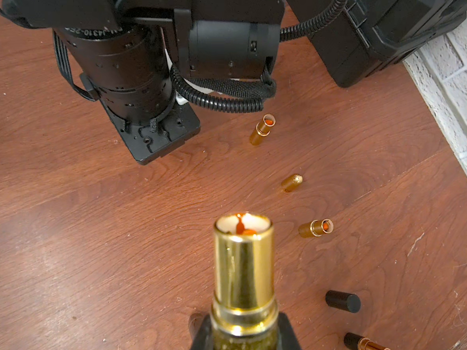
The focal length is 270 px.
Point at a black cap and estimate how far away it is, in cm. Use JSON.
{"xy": [339, 300], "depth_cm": 33.0}
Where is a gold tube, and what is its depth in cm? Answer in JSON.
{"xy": [266, 124], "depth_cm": 33.4}
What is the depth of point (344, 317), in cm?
35.7
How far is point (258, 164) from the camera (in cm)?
37.6
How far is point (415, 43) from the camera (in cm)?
37.9
